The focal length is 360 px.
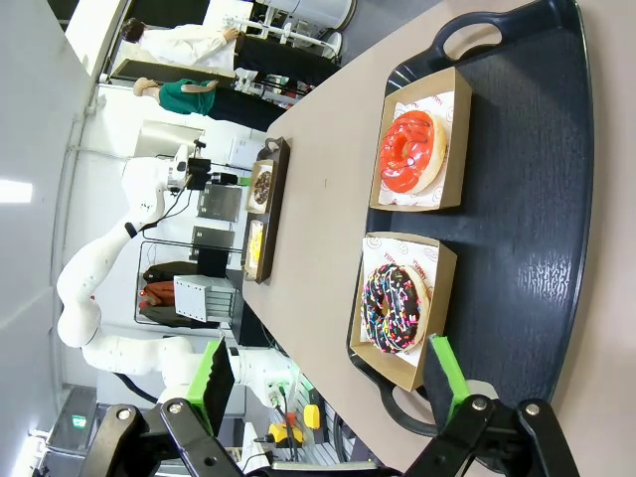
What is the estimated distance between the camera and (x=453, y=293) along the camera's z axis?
32.7 cm

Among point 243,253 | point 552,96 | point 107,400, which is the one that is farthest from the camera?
point 107,400

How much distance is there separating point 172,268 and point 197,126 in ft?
6.298

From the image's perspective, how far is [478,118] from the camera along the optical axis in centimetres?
31.8

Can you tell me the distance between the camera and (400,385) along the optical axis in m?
0.333

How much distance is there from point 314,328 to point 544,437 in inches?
22.31

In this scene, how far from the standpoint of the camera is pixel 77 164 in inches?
151.64

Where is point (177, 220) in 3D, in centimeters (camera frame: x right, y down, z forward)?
(-182.2, -34.0, 439.0)

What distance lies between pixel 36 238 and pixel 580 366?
421.1 cm

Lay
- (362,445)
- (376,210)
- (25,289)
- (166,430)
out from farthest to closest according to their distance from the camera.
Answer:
(25,289) → (362,445) → (376,210) → (166,430)

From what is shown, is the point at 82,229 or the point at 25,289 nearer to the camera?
the point at 25,289

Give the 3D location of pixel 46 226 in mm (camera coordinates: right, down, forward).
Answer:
(-3042, -228, 3203)

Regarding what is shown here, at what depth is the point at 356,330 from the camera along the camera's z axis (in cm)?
43.1

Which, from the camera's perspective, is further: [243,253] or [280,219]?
[243,253]

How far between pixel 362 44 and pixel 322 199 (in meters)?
2.488

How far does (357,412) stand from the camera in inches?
18.26

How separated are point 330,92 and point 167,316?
3.793 m

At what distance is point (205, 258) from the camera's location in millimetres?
2605

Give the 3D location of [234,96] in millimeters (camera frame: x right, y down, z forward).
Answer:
(-722, -1270, 2827)

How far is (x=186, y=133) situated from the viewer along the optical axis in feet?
14.402

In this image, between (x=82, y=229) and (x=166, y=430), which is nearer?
(x=166, y=430)

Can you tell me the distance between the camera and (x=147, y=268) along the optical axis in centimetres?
419.4

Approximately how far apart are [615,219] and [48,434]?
462.0 centimetres
